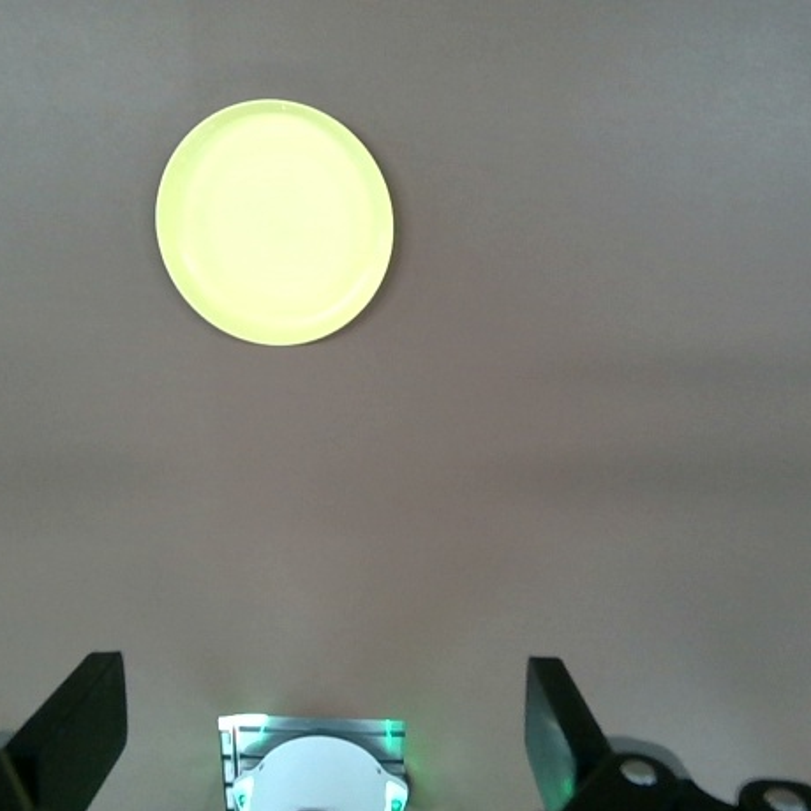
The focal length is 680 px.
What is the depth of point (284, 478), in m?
0.620
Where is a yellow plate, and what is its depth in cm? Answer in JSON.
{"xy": [274, 212], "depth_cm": 53.9}
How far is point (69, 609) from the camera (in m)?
0.671
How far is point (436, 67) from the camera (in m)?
0.505
